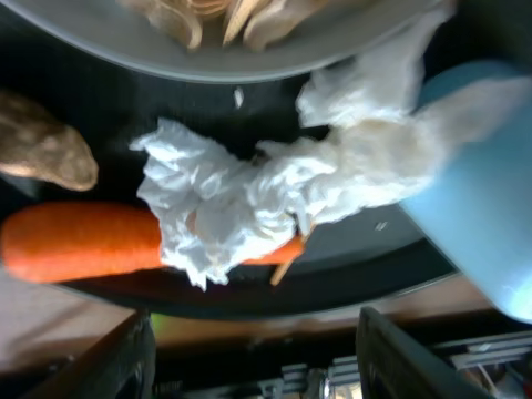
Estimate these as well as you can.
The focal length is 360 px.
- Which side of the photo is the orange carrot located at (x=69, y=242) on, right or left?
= left
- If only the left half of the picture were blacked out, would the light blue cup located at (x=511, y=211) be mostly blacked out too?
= no
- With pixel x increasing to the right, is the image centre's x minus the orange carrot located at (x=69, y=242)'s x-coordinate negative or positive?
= positive
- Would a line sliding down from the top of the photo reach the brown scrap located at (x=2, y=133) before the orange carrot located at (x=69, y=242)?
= yes
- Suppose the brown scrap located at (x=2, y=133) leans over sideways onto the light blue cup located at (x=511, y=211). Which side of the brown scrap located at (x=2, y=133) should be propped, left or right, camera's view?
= right
